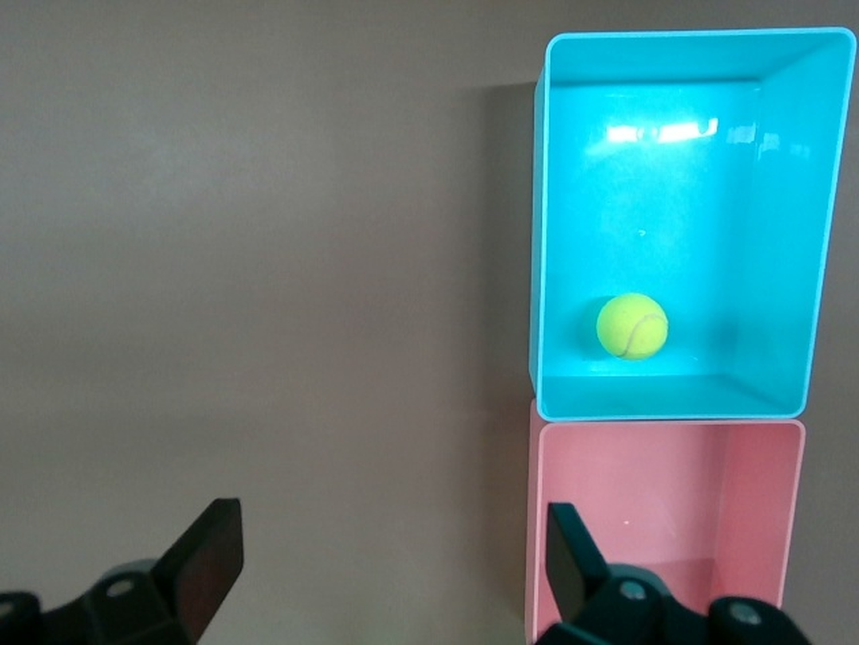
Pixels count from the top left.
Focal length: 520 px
Input: How far does the hand need to go straight ahead to be even with the yellow-green tennis ball near (634, 321)? Report lengths in meters. Just the number.
Output: 0.330
Input: Would you say the yellow-green tennis ball near (634, 321) is left or right of the gripper?
Output: right
